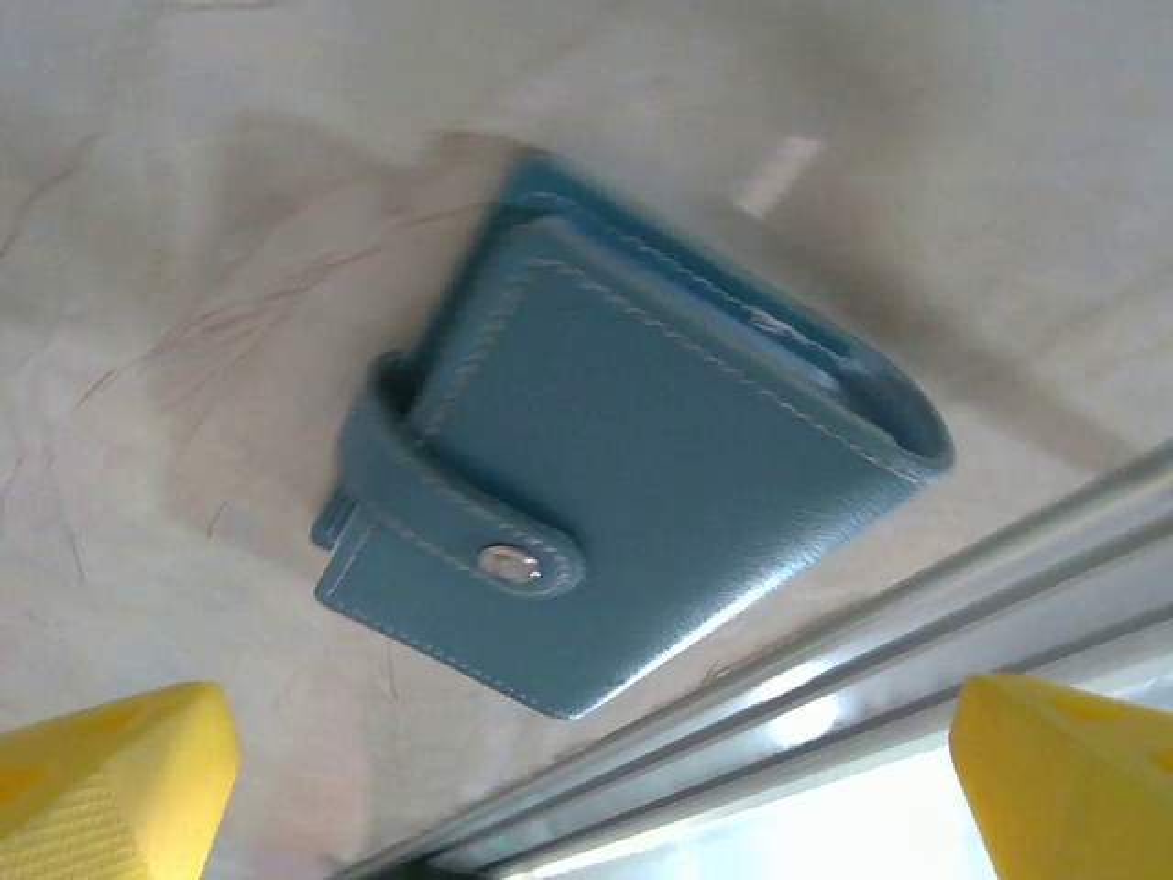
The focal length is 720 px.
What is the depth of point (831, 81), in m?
0.084
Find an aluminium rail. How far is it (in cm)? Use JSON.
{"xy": [825, 679], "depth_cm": 18.6}
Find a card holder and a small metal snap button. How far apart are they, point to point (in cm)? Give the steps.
Card holder: at (644, 494), depth ≈ 11.1 cm
Small metal snap button: at (504, 565), depth ≈ 12.1 cm
Difference in the image plane ≈ 2.6 cm
Depth difference = 12.1 − 11.1 = 1.0 cm
Total distance = √(difference in the image plane² + depth difference²) = √(2.6² + 1.0²) = 2.8 cm
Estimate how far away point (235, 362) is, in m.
0.126
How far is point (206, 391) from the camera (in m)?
0.132
